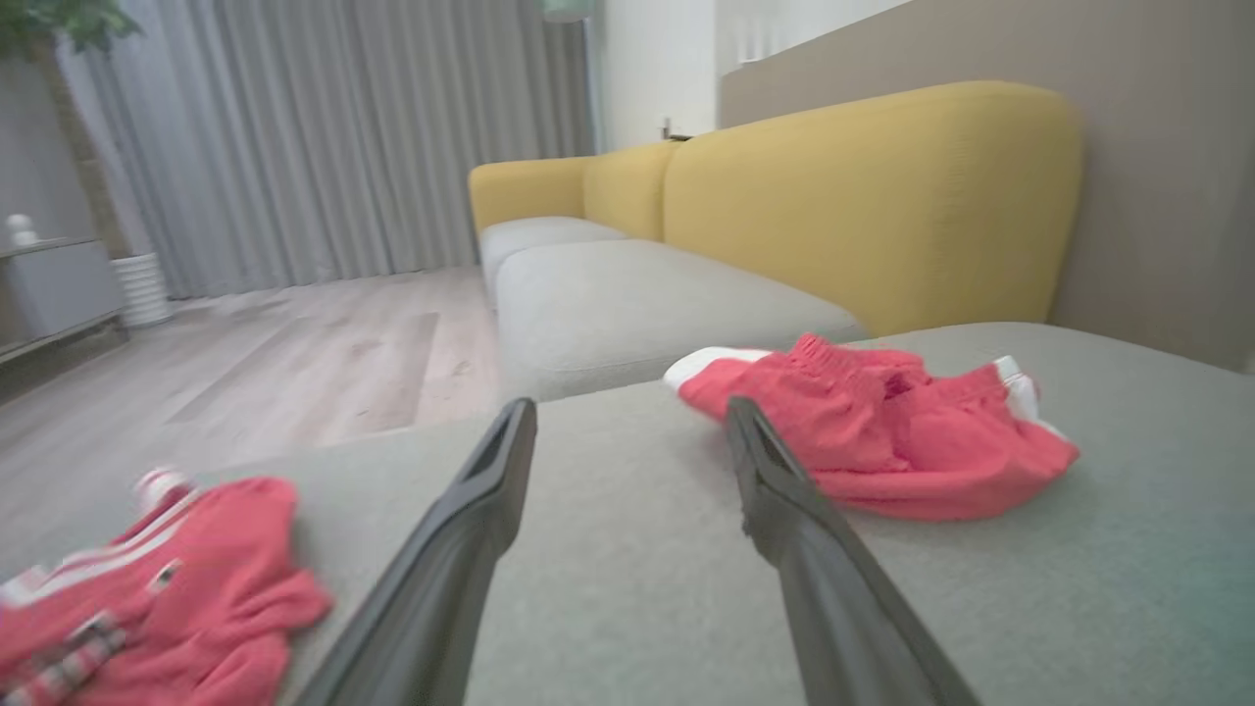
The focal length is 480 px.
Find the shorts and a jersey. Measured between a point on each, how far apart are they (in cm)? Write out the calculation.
Shorts: at (882, 451), depth ≈ 26.0 cm
Jersey: at (166, 578), depth ≈ 20.7 cm
Offset across the image ≈ 35.2 cm
Depth offset = 26.0 - 20.7 = 5.3 cm
Straight-line distance = √(offset across the image² + depth offset²) = √(35.2² + 5.3²) = 35.6 cm
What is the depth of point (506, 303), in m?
1.04
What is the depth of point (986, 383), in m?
0.30
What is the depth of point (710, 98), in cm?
182.4
